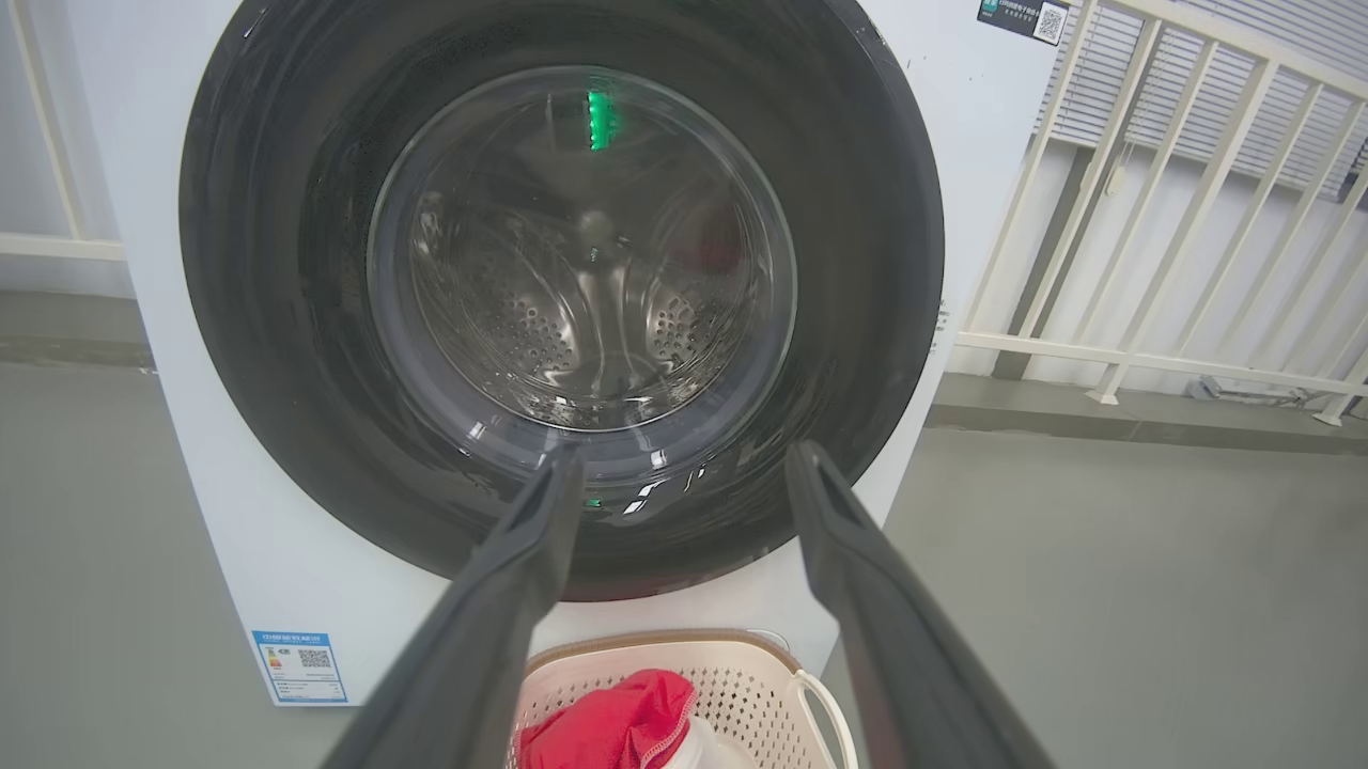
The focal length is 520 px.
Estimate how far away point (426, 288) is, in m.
0.382
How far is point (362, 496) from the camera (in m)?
0.363
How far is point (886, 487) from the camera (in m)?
0.475
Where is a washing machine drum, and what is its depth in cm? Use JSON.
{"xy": [562, 215], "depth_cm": 37.4}
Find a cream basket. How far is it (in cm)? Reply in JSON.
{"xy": [752, 685], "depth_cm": 51.7}
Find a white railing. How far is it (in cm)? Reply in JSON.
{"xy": [1061, 345], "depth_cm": 152.6}
